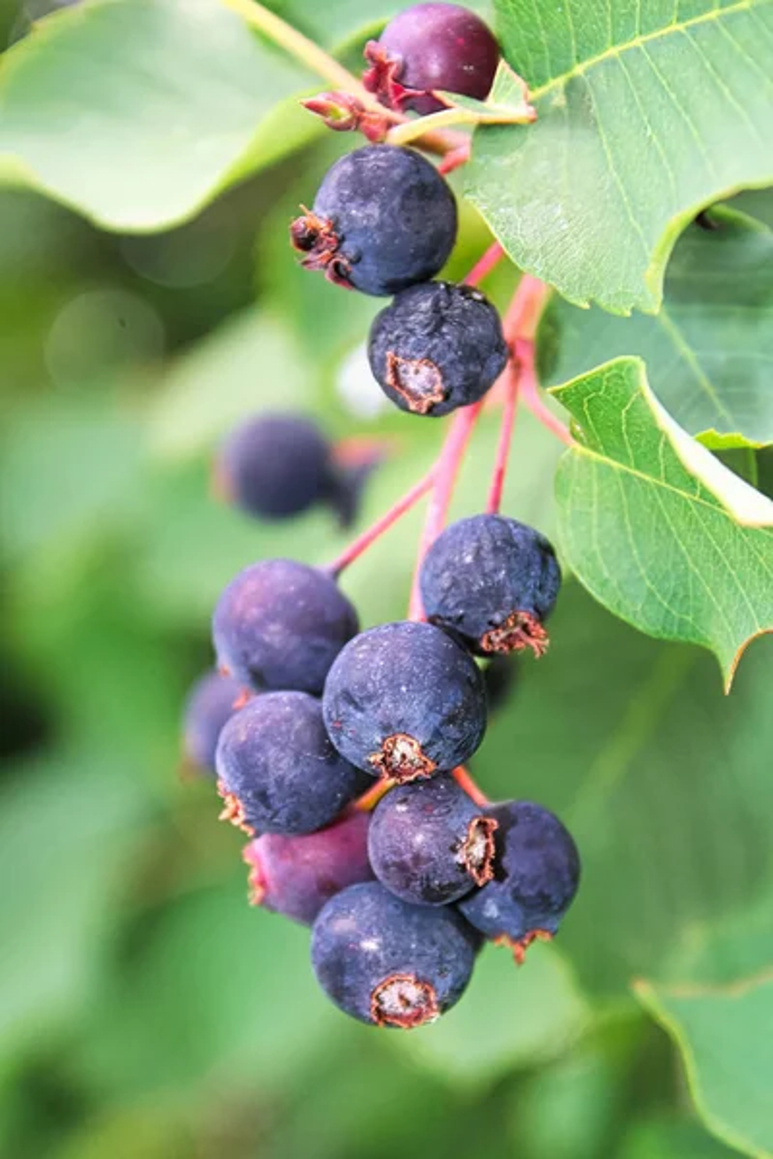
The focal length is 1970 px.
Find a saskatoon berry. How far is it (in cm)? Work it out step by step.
Position in the image: (404, 702)
Endpoints: (327, 682), (484, 723)
Apparent size = √((484 − 327)² + (723 − 682)²) = 162 px
Real size ≈ 1.1 cm
Distance = focal length × real size / apparent size = 1970 × 1.1 / 162 = 13.4 cm
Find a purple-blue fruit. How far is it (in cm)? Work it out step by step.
Position in the image: (391, 957)
Endpoints: (312, 933), (468, 980)
Apparent size = √((468 − 312)² + (980 − 933)²) = 163 px
Real size ≈ 1.1 cm
Distance = focal length × real size / apparent size = 1970 × 1.1 / 163 = 13.3 cm
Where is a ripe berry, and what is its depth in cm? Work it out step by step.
Position in the image: (379, 221)
Endpoints: (302, 261), (449, 190)
Apparent size = √((449 − 302)² + (261 − 190)²) = 163 px
Real size ≈ 1.1 cm
Distance = focal length × real size / apparent size = 1970 × 1.1 / 163 = 13.3 cm
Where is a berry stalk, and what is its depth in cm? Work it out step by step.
Position in the image: (443, 493)
Endpoints: (408, 617), (468, 406)
Apparent size = √((468 − 408)² + (617 − 406)²) = 219 px
Real size ≈ 1.6 cm
Distance = focal length × real size / apparent size = 1970 × 1.6 / 219 = 14.4 cm
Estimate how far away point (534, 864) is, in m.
0.138
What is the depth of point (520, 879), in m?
0.138
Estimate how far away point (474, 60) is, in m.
0.142
